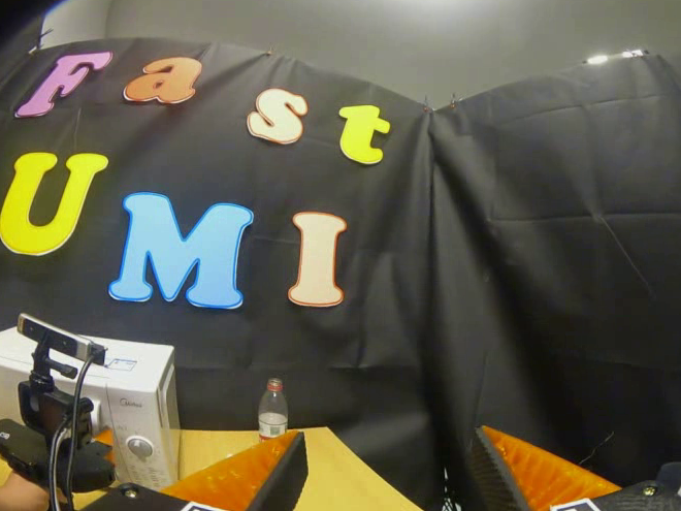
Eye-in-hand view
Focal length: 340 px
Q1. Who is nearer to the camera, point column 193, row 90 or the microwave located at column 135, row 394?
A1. The closer one is the microwave located at column 135, row 394.

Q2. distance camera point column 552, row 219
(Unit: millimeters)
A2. Roughly 728mm from the viewpoint.

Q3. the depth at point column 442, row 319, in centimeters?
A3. About 93.8cm.

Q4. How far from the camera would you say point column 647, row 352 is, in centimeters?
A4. Estimated at 45.4cm.

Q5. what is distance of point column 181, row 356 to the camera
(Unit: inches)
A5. The depth is 28.7in.

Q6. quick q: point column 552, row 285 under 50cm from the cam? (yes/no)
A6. No

